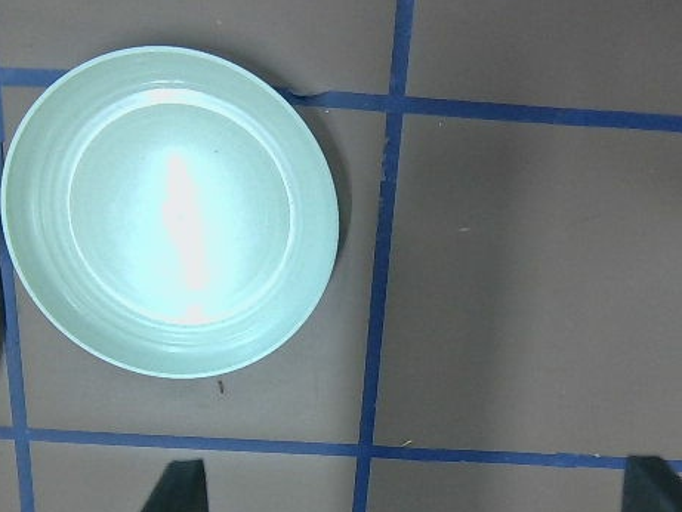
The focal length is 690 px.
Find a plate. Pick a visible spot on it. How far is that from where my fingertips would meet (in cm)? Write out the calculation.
Where the fingertips would meet: pixel (413, 472), depth: about 15.9 cm
Plate: pixel (169, 210), depth: about 42.3 cm
Forward = object depth - fingertip depth = 42.3 - 15.9 = 26.4 cm
Right of the fingertips: about -13.1 cm
Down from the fingertips: about -9.6 cm
Distance = sqrt(forward^2 + right^2 + down^2) = sqrt(26.4^2 + (-13.1)^2 + (-9.6)^2) = 31.0 cm
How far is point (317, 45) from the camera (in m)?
0.401
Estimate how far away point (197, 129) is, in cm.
40.8
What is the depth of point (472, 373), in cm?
47.2
